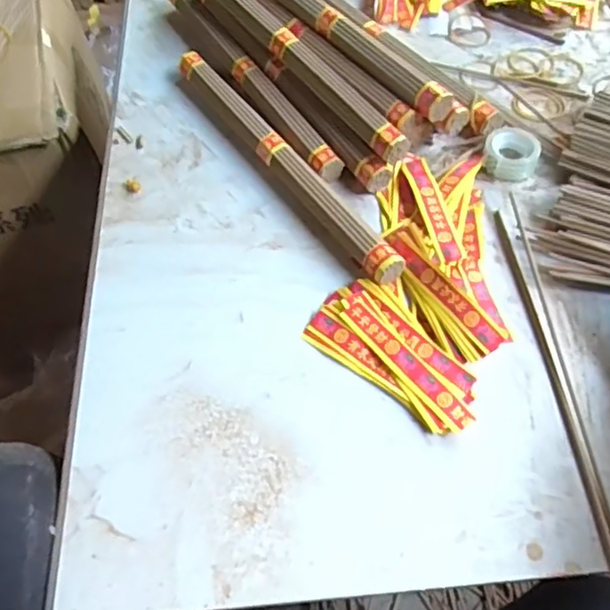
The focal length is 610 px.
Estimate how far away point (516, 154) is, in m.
0.525
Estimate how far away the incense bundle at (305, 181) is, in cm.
53.8
